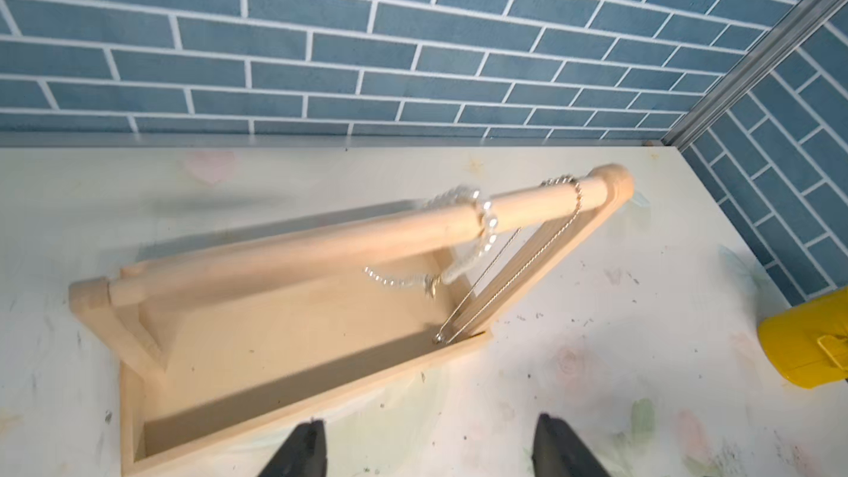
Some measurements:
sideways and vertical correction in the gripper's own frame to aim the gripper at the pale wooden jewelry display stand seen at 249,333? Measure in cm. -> left by 16.1 cm and down by 17.4 cm
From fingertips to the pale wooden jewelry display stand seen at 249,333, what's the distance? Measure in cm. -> approx. 31.5 cm
